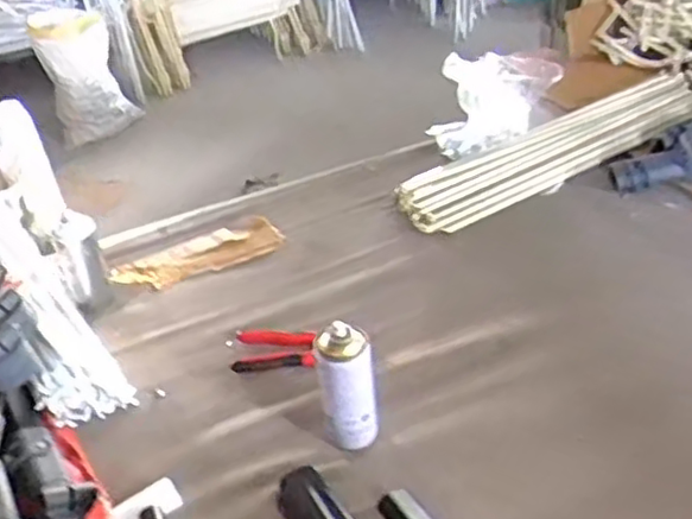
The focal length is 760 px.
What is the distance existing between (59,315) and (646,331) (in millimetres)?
856

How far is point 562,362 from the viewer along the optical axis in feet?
3.479

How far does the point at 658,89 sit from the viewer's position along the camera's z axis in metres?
1.613

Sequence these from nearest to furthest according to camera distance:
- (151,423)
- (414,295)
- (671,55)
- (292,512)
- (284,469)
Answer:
(292,512), (284,469), (151,423), (414,295), (671,55)

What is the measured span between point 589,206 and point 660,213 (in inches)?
4.57

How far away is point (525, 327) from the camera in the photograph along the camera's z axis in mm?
1133

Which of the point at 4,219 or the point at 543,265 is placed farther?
the point at 4,219

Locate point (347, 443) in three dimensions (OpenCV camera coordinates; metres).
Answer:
(0.001, 0.237, 0.982)

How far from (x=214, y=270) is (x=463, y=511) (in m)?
0.607

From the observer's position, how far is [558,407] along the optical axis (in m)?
1.004

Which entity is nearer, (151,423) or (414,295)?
(151,423)

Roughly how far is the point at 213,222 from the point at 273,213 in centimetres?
11.5

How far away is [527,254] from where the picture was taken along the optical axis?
126.6 centimetres

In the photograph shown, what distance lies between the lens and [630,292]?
45.51 inches

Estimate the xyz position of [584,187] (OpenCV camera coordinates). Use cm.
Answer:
(43.3, -13.1, 141.2)

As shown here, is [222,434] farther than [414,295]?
No

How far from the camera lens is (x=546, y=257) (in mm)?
1254

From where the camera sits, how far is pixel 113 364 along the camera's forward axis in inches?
42.79

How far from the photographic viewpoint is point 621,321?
111.6 cm

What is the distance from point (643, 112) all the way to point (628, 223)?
327 millimetres

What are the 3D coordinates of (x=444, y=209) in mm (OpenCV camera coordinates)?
(176, -89, 1379)

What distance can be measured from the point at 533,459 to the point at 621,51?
1.170m

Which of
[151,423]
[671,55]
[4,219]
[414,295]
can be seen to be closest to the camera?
[151,423]
